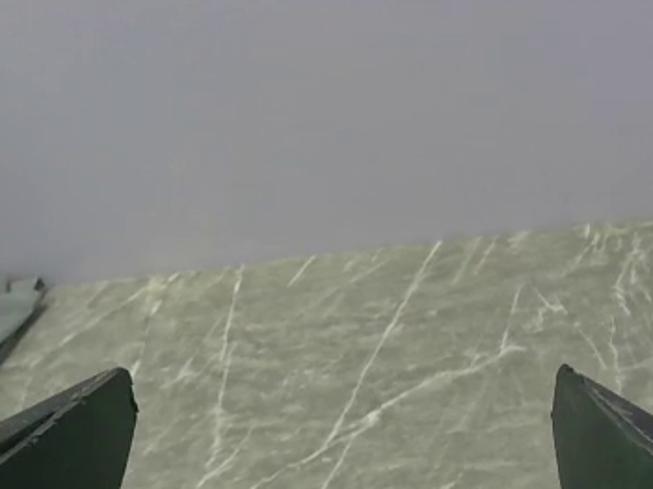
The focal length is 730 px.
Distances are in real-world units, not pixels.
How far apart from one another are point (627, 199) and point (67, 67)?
2.001ft

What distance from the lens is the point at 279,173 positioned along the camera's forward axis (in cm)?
82.4

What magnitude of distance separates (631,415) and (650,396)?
0.501m

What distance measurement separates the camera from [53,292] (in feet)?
3.168

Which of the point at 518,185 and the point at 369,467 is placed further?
the point at 518,185

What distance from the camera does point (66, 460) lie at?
0.117 meters

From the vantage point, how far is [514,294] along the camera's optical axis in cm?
71.1

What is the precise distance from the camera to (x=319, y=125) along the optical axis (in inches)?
30.83

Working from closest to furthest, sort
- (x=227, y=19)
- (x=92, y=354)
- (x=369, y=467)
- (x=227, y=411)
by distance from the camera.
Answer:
(x=369, y=467), (x=227, y=411), (x=227, y=19), (x=92, y=354)

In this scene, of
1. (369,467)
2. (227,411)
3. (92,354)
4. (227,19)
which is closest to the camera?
(369,467)

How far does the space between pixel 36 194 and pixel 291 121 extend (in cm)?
34.2

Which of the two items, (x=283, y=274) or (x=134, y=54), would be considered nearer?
(x=134, y=54)

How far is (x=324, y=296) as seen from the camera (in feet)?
2.602

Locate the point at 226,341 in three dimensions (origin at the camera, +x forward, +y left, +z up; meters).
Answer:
(0.772, 0.105, -0.103)

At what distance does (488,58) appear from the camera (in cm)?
70.9

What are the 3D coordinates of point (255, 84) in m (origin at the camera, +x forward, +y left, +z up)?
(0.771, 0.072, 0.164)

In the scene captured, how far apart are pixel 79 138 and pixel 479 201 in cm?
45.5

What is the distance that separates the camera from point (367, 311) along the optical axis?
749 millimetres

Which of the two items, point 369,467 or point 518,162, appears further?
point 518,162

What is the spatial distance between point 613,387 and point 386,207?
335 mm

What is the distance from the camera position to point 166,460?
0.643m

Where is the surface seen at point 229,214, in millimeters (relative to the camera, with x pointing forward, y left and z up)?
(868, 112, 34)

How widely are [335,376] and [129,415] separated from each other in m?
0.538
